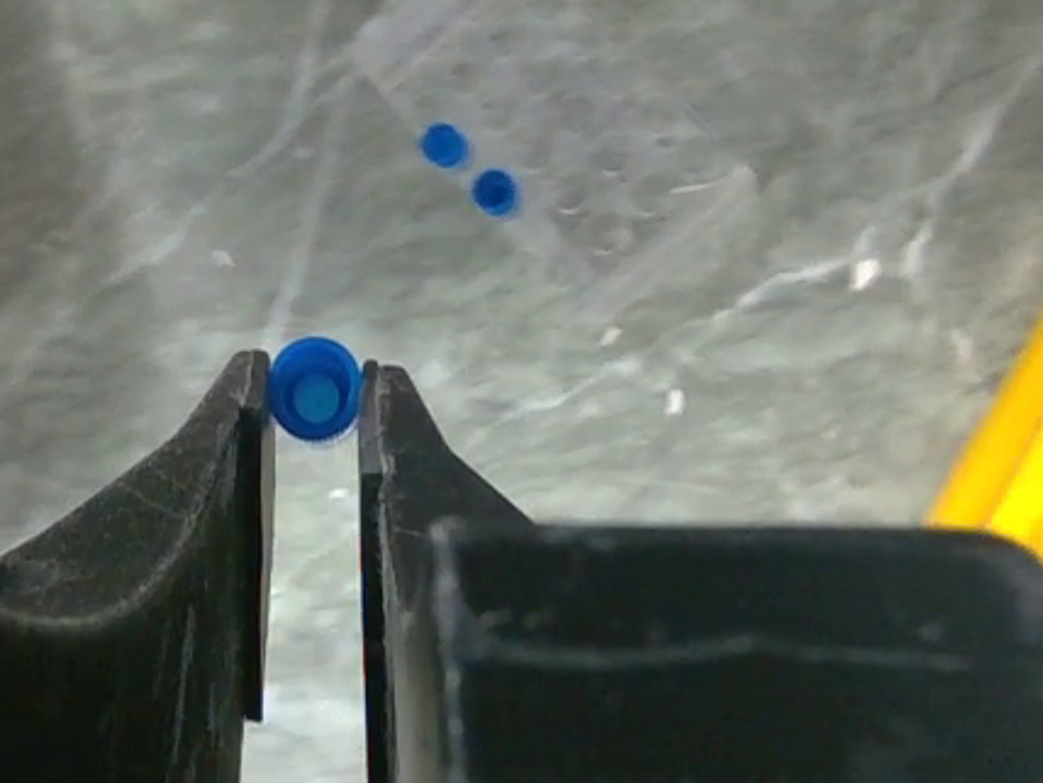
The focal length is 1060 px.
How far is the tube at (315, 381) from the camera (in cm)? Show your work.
True span ≈ 1.3 cm
Opposite edges: (308, 440), (321, 338)
Span in the image = √((321 - 308)² + (440 - 338)²) = 103 px
Depth = focal length · true span / span in the image = 1060 · 1.3 / 103 = 13.4 cm
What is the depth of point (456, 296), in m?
0.40
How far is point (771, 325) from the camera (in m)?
0.36
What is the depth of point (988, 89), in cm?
34.7
